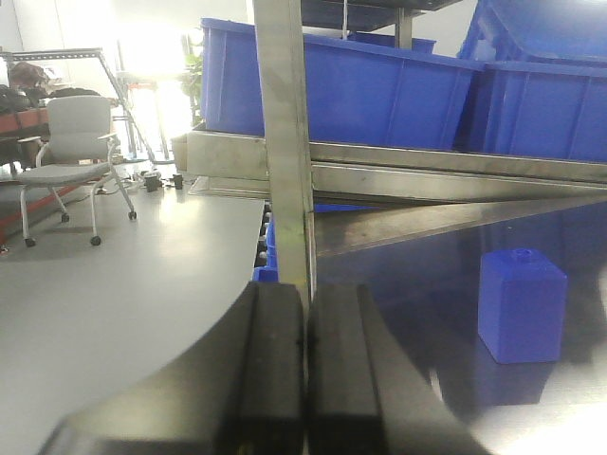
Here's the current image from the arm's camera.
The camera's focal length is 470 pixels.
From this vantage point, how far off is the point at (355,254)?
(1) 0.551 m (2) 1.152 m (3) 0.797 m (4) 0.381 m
(1)
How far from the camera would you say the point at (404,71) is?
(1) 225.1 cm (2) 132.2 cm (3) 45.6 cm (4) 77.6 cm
(4)
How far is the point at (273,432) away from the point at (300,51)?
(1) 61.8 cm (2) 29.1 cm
(1)
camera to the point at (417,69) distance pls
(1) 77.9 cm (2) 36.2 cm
(1)
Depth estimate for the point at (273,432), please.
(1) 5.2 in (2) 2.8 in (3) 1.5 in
(2)
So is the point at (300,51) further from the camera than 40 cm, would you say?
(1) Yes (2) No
(1)
